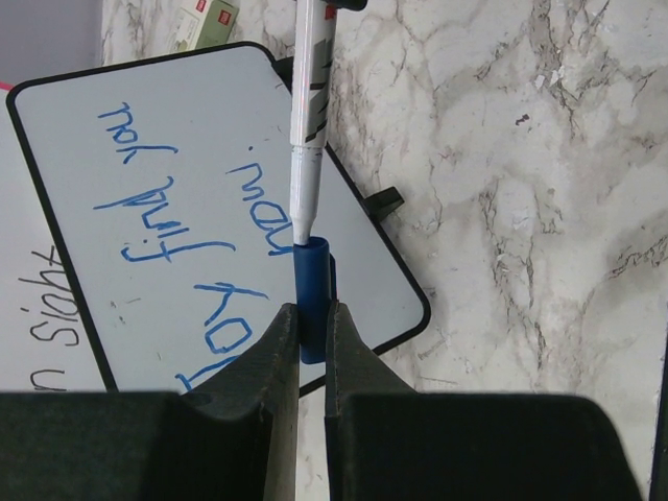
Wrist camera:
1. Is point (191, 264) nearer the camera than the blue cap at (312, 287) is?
No
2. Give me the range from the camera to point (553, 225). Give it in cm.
~29.2cm
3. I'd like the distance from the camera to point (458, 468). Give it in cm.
~3.1cm
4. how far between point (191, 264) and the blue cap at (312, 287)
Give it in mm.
~187mm
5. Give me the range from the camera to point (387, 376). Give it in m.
~0.085m
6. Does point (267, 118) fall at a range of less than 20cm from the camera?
No
